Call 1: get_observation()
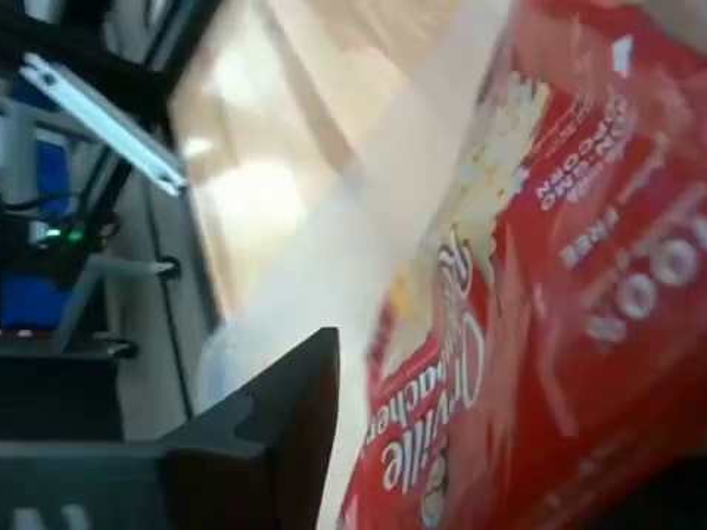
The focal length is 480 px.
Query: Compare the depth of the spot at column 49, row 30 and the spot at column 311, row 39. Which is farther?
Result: The spot at column 49, row 30
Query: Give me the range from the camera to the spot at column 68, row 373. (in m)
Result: 2.482 m
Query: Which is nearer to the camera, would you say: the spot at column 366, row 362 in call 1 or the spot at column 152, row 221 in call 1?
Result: The spot at column 366, row 362 in call 1
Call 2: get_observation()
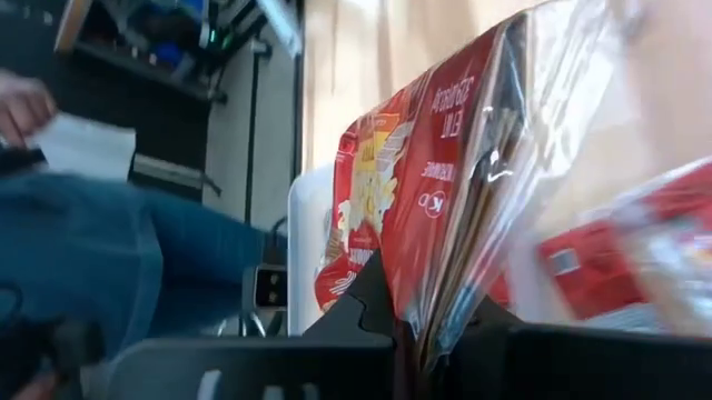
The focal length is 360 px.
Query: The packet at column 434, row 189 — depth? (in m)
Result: 0.082 m
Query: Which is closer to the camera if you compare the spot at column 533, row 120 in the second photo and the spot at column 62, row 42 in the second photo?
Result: The spot at column 533, row 120 in the second photo
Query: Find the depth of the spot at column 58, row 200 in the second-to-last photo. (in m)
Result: 0.566 m
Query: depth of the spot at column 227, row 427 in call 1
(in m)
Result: 0.063 m
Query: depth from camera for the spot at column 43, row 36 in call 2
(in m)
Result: 2.108 m
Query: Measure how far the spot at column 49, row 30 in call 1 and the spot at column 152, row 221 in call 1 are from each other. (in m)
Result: 2.510 m
